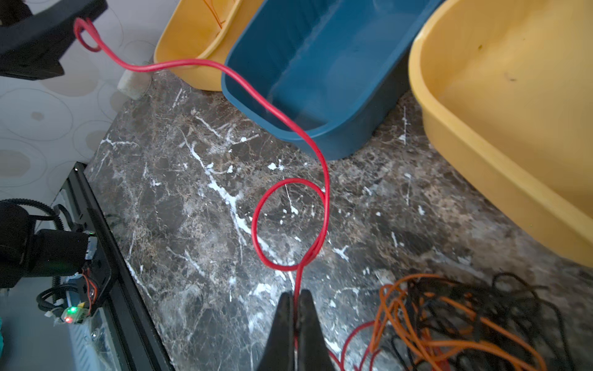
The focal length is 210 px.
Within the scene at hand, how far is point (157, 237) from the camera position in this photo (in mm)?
285

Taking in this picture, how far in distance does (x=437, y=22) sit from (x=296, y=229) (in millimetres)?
166

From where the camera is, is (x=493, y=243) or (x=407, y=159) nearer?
(x=493, y=243)

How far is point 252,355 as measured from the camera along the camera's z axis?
17.7 cm

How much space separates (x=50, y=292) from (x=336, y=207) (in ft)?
1.626

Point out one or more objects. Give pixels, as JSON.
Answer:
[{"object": "red cable", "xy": [326, 209]}]

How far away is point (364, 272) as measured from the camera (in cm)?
15.6

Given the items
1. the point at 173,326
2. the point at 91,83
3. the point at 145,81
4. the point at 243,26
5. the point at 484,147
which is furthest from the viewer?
the point at 91,83

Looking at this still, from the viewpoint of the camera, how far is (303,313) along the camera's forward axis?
0.075 metres

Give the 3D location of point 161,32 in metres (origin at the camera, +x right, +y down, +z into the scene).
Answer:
(-0.354, -0.370, 0.542)

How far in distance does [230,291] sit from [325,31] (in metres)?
0.289

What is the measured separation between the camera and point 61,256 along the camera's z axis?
292 mm

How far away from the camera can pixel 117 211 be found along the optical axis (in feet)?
1.171

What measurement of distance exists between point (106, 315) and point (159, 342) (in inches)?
4.61

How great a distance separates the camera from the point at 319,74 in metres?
0.230

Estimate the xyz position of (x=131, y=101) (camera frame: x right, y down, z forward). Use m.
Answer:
(-0.381, -0.177, 0.477)

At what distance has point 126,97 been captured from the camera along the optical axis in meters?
0.531

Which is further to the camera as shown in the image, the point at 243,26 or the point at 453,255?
the point at 243,26
